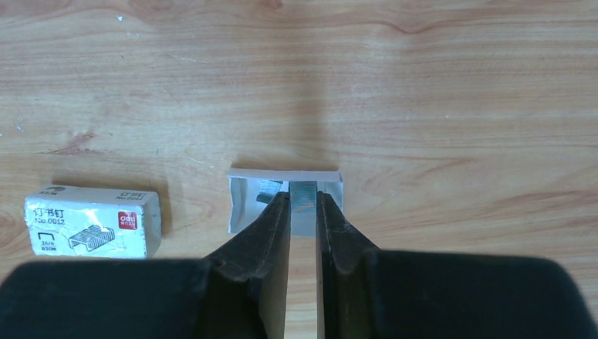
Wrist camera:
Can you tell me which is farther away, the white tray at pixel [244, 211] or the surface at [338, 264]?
The more distant is the white tray at pixel [244, 211].
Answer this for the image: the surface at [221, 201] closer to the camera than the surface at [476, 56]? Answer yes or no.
no
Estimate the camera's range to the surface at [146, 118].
Around 153 millimetres.
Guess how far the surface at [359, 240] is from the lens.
91 millimetres from the camera.
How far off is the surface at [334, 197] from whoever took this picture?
Roughly 162 millimetres.
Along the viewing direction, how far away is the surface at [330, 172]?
The surface at [330, 172] sits about 160 millimetres away.
